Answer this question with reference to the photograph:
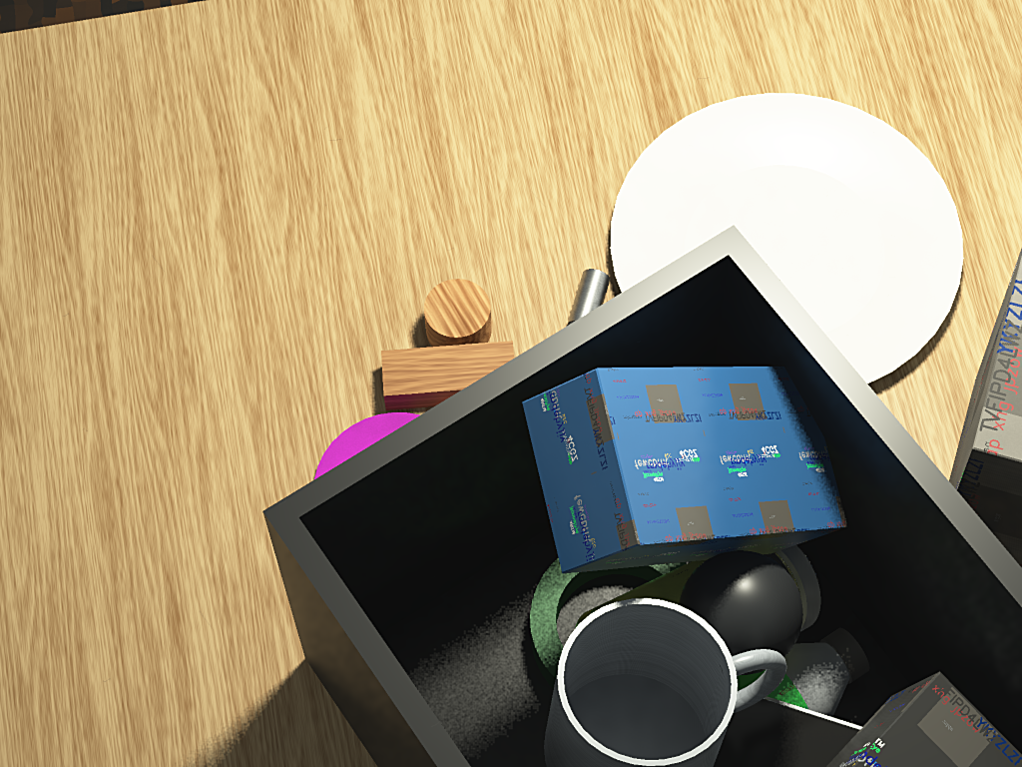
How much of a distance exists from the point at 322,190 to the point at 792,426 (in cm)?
41.9

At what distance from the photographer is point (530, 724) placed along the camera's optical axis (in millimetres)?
1364

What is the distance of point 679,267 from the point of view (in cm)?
125.2

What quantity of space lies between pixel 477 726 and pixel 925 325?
15.03 inches

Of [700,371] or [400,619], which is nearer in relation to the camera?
[700,371]

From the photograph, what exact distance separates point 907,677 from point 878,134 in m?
0.374

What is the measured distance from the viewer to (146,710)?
1.376m

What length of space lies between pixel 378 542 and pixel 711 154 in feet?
1.320

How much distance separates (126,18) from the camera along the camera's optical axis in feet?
5.254

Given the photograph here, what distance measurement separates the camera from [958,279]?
4.846ft

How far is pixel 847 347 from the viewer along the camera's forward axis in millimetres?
1464

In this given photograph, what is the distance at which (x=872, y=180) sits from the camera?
1521mm

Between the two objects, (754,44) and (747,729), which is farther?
(754,44)

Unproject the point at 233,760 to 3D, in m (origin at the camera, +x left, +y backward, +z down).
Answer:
(0.163, -1.361, 0.221)

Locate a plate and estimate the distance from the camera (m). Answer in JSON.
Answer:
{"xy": [804, 216], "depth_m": 1.515}

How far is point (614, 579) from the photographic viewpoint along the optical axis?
4.607 ft

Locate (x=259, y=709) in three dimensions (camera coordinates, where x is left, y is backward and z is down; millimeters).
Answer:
(149, -1375, 193)

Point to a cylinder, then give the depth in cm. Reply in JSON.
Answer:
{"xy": [457, 314], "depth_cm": 145.9}

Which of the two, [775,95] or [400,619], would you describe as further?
[775,95]
